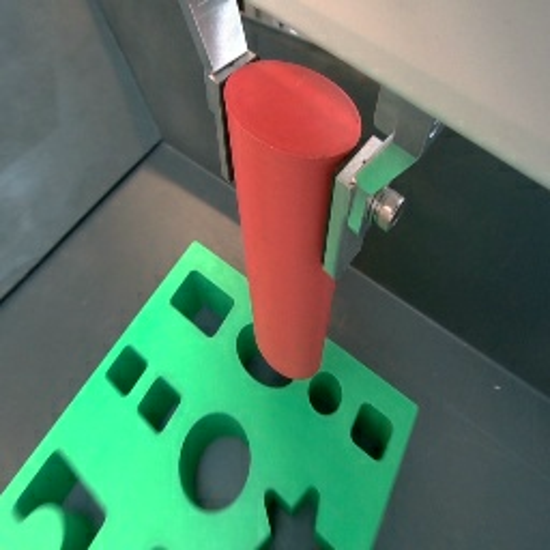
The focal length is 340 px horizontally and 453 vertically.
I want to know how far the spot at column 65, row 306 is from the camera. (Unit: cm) Approx. 36.4 centimetres
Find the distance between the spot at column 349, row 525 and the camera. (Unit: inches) Approx. 8.7 inches
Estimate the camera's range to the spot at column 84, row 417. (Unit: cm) Approx. 26.1 centimetres
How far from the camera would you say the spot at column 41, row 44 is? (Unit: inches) Approx. 15.7 inches
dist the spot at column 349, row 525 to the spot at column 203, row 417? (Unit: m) Approx. 0.118 metres
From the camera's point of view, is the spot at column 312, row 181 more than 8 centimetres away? Yes
